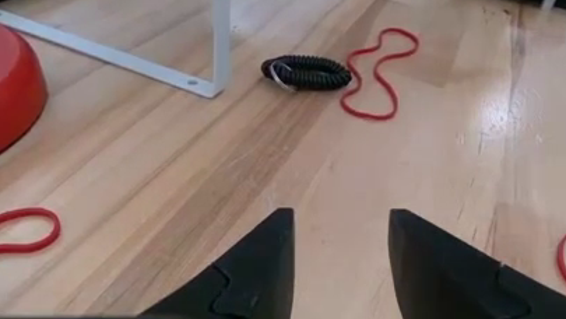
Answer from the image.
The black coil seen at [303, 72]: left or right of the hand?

Left.

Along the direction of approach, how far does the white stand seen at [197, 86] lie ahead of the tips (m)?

Approximately 0.188 metres.

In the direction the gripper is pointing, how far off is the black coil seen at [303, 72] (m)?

Approximately 0.209 metres.

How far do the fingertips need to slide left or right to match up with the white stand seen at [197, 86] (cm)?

7.8 centimetres left.

